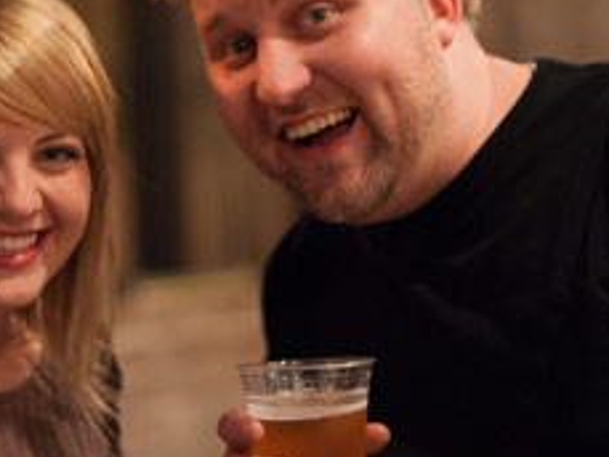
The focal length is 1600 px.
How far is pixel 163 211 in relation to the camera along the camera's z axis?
5.22 metres

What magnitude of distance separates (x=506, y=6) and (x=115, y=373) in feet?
20.1

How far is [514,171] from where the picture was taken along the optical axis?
1694mm

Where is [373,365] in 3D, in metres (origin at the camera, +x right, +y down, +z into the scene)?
(0.07, 0.15, 1.74)

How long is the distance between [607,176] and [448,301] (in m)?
0.21

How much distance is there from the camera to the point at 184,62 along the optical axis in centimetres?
538

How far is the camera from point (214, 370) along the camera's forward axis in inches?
198

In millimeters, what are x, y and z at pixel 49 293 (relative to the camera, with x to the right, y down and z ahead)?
(-310, 79, 1935)

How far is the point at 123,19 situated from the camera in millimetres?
5109

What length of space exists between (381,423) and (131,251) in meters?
3.38

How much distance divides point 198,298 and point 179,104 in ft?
2.20

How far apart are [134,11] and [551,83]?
3.54 m

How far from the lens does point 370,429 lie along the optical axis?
164 centimetres

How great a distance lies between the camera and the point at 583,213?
5.44ft

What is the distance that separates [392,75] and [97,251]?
0.50 m

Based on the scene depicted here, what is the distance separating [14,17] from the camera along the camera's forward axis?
1765 millimetres

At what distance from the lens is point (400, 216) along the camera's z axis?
5.73ft

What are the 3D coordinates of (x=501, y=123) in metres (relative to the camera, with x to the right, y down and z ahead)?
(0.21, -0.11, 1.73)
